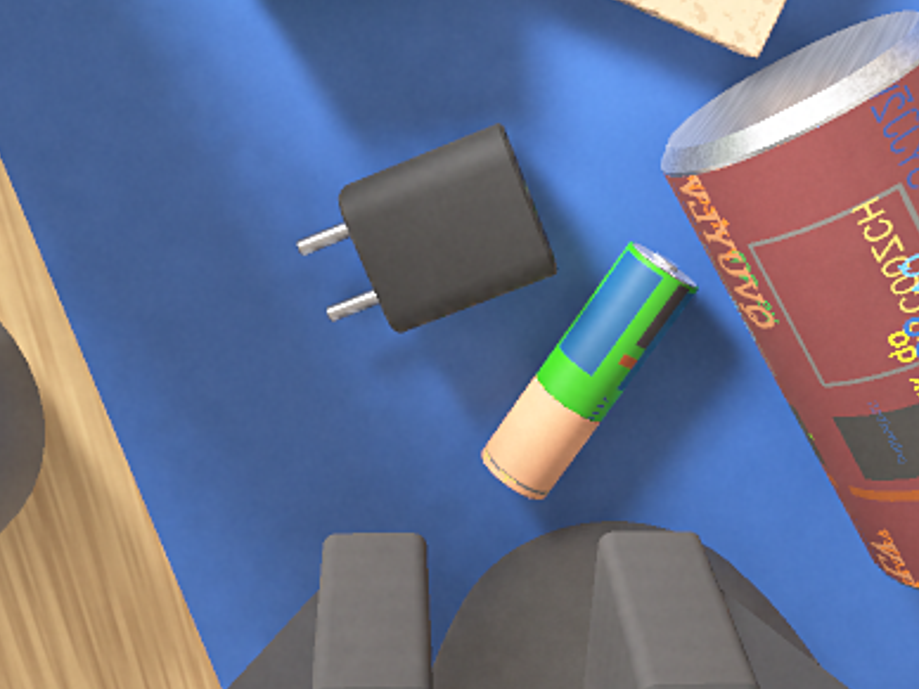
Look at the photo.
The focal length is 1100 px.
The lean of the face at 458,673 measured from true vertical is 4 degrees.
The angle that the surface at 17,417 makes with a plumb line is 0 degrees.
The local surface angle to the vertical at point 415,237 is 90 degrees.
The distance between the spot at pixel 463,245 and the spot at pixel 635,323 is 0.048 metres.
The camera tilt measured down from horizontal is 72 degrees.
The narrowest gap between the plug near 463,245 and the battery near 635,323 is 0.013 metres.
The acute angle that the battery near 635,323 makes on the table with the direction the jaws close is 58 degrees.
